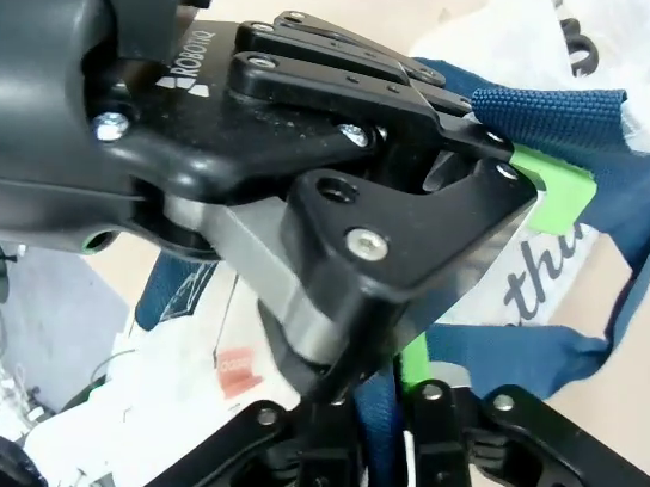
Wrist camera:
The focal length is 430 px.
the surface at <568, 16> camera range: 27.8 centimeters.
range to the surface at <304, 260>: 6.7 centimeters.
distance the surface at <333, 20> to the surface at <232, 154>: 33.9 centimeters.
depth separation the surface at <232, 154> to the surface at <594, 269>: 21.9 centimeters.
